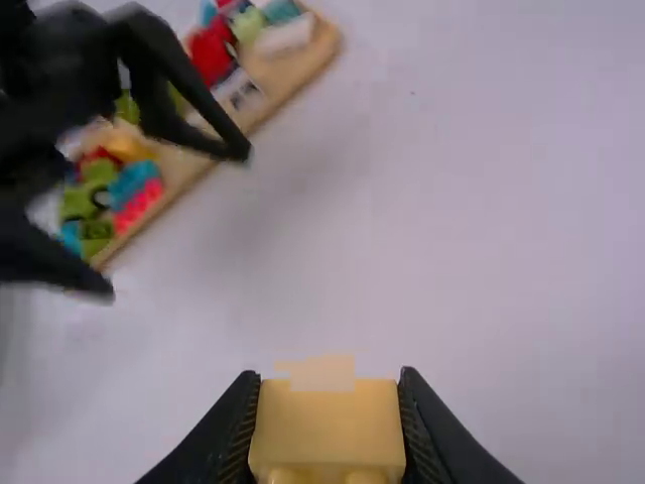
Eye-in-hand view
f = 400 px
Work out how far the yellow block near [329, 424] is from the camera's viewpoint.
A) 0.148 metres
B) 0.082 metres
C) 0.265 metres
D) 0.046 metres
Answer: B) 0.082 metres
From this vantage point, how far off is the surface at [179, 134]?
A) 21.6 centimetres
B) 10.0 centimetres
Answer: A) 21.6 centimetres
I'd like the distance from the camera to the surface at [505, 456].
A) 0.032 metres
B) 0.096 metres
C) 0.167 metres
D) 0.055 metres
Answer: C) 0.167 metres
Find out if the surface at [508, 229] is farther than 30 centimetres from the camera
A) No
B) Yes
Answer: A) No
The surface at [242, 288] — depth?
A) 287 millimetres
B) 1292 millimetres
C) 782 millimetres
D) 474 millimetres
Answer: A) 287 millimetres
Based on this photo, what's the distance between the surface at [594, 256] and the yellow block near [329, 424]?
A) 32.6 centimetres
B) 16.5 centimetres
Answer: B) 16.5 centimetres
